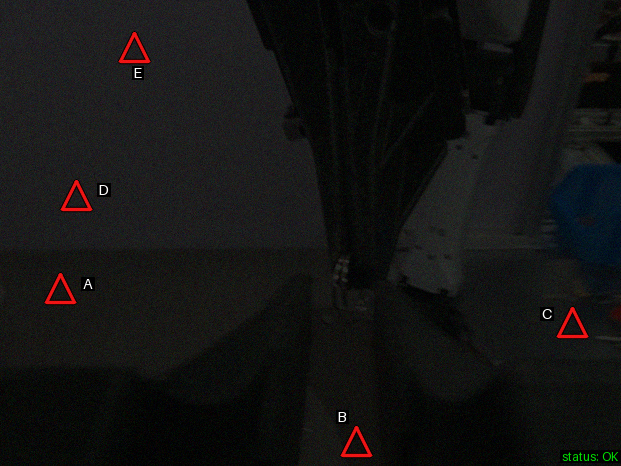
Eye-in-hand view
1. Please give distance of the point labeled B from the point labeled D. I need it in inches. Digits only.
23.5
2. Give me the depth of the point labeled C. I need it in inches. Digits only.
28.5
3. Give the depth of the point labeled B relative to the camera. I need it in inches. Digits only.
23.0
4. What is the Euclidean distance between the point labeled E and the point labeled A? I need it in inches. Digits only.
14.8
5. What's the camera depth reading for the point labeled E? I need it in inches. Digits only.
29.2
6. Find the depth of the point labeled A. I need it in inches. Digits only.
32.2
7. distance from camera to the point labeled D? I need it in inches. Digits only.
34.3
